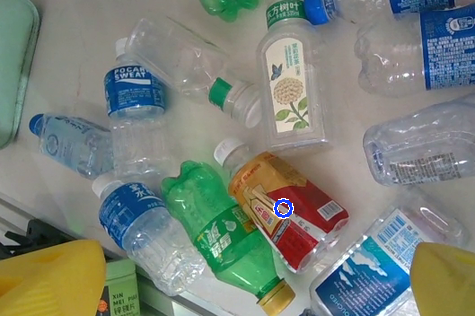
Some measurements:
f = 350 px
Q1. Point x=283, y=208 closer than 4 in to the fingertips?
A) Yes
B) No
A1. B)

